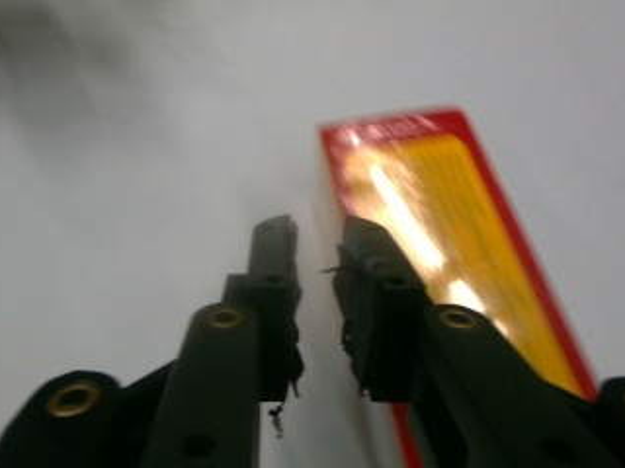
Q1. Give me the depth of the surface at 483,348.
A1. 0.067 meters

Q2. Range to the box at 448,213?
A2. 0.140 meters

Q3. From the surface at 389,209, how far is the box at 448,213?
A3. 0.018 meters

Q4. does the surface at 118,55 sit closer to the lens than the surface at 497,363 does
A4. No

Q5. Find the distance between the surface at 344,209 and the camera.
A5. 0.139 meters

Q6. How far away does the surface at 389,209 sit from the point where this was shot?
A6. 0.140 meters

